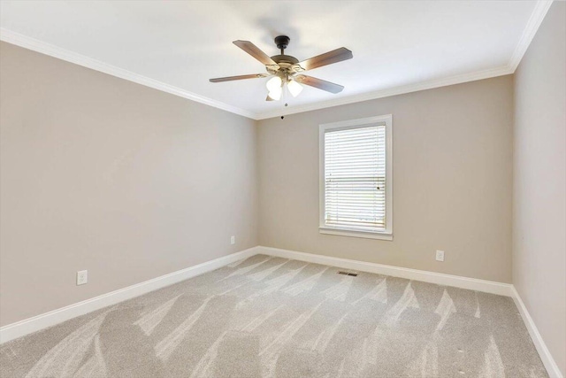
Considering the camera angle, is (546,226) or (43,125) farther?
(43,125)

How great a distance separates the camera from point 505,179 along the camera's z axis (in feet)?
9.52

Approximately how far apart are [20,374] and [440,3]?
373 cm

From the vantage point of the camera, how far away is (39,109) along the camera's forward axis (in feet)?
7.66

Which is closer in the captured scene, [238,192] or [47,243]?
[47,243]

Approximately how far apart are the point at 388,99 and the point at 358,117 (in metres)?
0.44

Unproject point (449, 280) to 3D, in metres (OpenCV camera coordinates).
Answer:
(1.98, 1.08, 3.21)

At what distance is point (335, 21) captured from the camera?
6.73 ft

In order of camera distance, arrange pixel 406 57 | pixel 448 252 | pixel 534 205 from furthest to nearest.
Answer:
pixel 448 252 > pixel 406 57 > pixel 534 205

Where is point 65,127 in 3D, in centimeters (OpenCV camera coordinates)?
(-201, -57, 250)

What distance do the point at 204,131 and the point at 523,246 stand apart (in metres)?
3.83

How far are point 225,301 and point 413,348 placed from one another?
1.78m

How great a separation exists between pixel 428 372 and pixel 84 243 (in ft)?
10.1

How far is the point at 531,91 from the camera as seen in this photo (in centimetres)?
221

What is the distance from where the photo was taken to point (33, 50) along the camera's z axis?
2.29 m

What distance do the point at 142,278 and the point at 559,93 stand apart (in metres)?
3.96

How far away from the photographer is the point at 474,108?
120 inches

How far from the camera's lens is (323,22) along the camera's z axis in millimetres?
2062

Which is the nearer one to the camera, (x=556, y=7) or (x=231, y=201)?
(x=556, y=7)

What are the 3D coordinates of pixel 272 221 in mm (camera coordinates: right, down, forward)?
(-176, 567, 4672)

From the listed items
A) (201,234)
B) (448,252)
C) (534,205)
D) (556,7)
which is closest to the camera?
(556,7)

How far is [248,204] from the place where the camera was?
464 centimetres

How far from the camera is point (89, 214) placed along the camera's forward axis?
266cm
